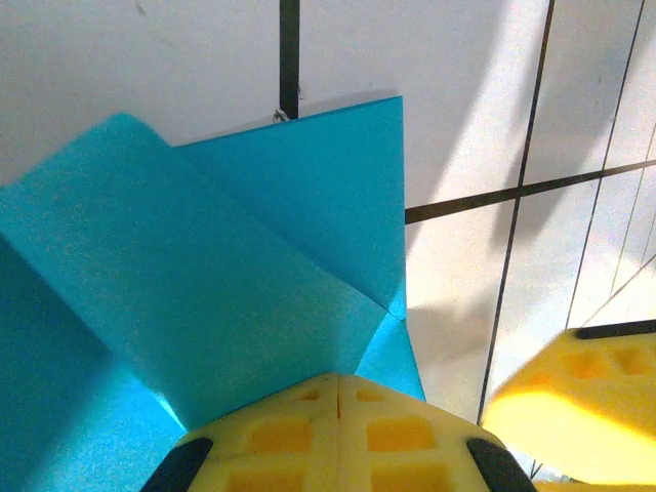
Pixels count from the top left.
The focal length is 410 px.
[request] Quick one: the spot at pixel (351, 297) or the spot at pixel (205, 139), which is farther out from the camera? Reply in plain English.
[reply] The spot at pixel (351, 297) is the farther one.
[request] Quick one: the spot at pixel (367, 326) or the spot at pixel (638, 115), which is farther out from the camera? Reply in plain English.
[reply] The spot at pixel (638, 115) is the farther one.
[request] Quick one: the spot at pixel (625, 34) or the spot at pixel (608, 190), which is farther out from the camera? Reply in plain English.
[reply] The spot at pixel (608, 190) is the farther one.
